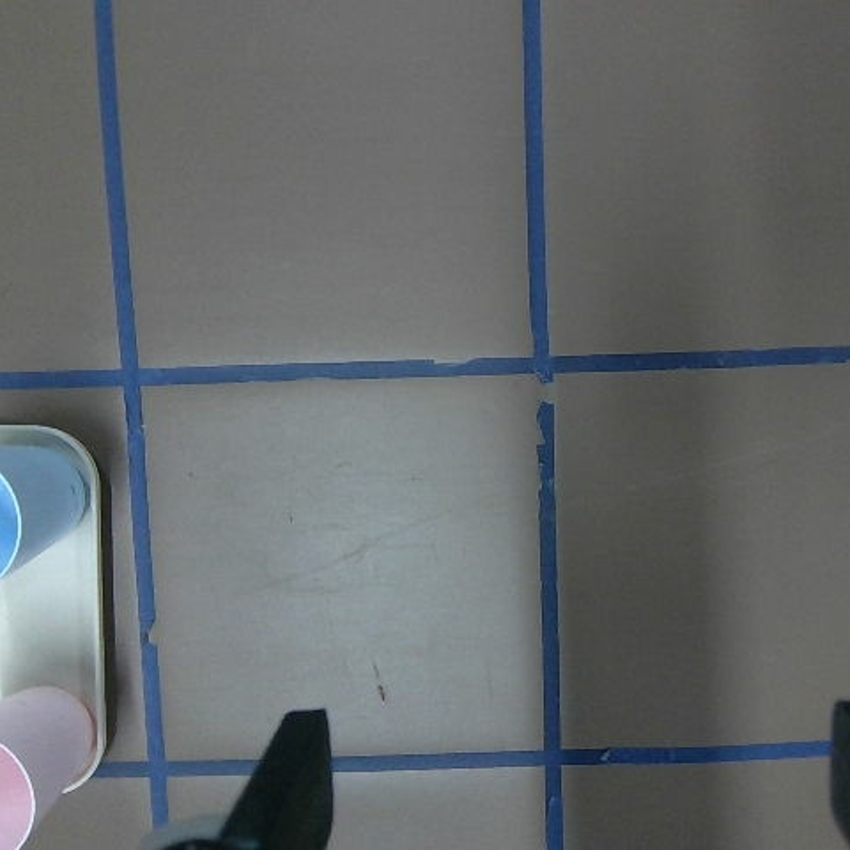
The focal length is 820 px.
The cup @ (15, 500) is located 0.35 metres from the end effector's fingertips.
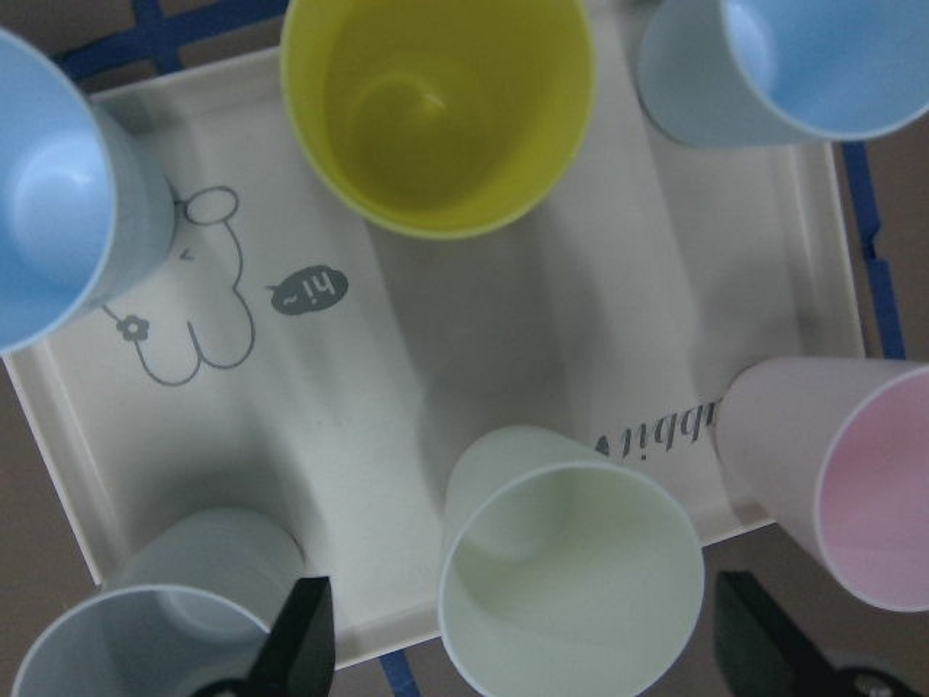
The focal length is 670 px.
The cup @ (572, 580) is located 0.10 metres from the end effector's fingertips.
